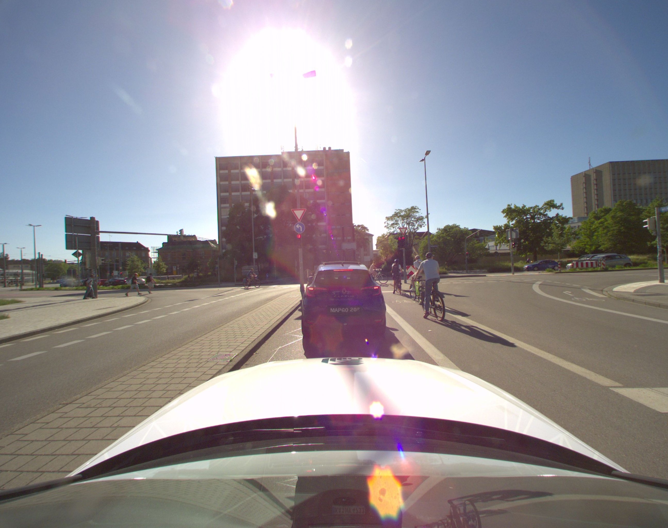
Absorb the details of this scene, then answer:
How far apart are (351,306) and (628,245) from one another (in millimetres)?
65406

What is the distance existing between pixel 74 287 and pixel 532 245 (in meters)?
80.8

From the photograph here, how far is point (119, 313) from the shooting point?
1043 centimetres

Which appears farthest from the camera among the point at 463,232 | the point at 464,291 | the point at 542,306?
the point at 463,232

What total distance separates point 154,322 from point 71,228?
722 inches

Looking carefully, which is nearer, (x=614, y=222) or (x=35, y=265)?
(x=614, y=222)

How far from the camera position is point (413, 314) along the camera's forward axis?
7348mm

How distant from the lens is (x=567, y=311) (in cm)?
744

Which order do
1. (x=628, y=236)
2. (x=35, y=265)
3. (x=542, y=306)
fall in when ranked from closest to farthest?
(x=542, y=306) < (x=628, y=236) < (x=35, y=265)

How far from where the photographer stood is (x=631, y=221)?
45.2 m

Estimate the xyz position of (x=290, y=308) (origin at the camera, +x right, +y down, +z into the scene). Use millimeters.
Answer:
(-1551, 1483, 8070)

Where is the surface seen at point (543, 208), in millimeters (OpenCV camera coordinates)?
(37367, -9775, 45619)

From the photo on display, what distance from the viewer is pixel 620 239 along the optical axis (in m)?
46.3

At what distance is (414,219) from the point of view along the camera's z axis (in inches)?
2620

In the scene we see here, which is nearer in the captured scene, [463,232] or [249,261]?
[463,232]

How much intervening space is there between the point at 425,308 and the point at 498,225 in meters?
49.9

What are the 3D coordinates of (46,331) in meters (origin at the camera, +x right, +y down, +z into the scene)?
(-8.58, 2.01, 7.34)

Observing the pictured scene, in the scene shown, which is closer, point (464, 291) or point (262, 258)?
point (464, 291)

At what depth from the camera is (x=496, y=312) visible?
24.7 ft

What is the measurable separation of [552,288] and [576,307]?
5.21 m

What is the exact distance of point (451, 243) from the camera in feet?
134

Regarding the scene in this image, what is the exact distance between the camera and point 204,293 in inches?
696

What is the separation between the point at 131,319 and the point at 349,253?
6146 centimetres
